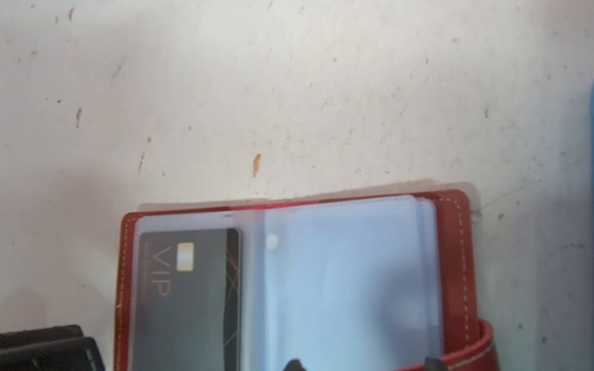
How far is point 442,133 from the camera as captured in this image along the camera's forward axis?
126mm

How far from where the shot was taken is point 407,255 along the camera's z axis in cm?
12.2

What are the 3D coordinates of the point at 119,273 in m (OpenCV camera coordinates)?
(-0.080, 0.038, 0.185)

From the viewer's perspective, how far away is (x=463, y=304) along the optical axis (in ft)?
0.363

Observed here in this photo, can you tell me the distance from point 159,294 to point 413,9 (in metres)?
0.157

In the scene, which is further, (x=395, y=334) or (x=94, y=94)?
(x=94, y=94)

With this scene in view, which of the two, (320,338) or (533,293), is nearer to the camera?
(533,293)

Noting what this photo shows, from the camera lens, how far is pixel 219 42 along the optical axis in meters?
0.182

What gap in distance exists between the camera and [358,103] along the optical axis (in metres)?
0.143

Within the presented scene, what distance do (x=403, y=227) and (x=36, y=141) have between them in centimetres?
22.2

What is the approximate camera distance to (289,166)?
156 millimetres

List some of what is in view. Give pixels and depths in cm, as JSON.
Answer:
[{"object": "sleeve", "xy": [345, 288], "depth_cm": 13.3}]

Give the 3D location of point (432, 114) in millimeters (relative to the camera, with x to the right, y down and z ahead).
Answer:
(52, -26, 129)

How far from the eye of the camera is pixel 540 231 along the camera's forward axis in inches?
4.26

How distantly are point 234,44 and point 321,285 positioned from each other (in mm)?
114

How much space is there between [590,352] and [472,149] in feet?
0.234

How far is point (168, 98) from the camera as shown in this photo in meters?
0.193

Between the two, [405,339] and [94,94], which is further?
[94,94]
